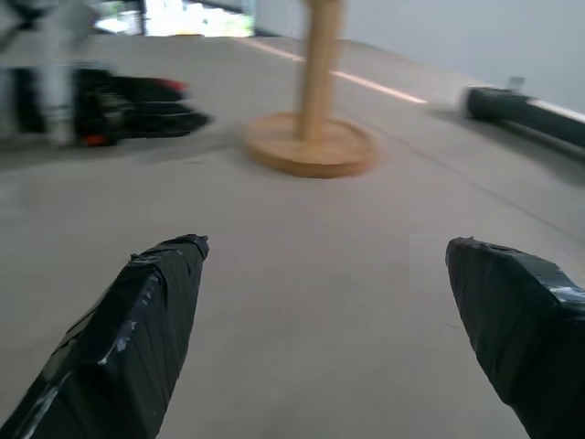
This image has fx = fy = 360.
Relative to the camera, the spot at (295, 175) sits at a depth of 29.8 cm.
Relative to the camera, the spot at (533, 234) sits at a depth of 25.6 cm.
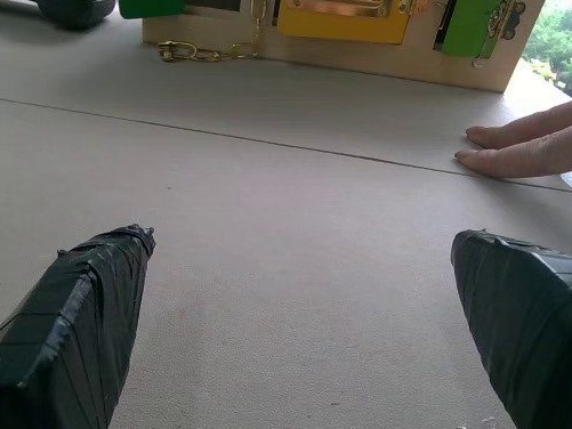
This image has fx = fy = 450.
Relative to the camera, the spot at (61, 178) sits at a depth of 18.3 cm.
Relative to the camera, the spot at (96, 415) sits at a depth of 7.0 cm.
